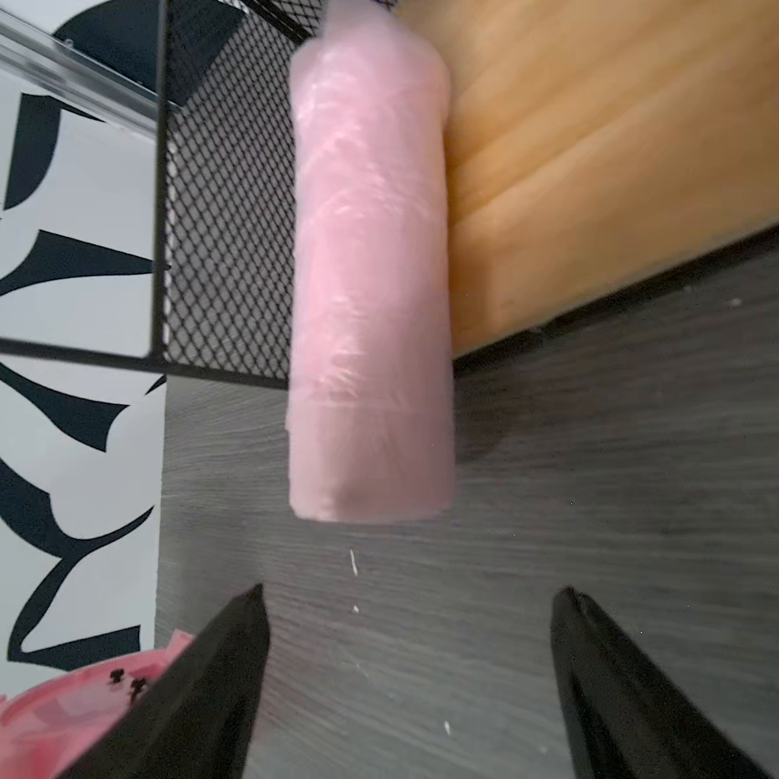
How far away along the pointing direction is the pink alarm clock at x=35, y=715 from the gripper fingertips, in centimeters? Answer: I'd say 5.9 centimeters.
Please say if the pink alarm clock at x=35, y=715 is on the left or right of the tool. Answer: Left, I think.
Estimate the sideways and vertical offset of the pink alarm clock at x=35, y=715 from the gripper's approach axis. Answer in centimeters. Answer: It's 18.2 centimeters to the left and 15.1 centimeters down.
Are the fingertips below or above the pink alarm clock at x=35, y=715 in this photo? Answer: In the photo, the fingertips are above the pink alarm clock at x=35, y=715.
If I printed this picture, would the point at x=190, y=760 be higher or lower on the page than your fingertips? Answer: The point at x=190, y=760 is lower in the picture.
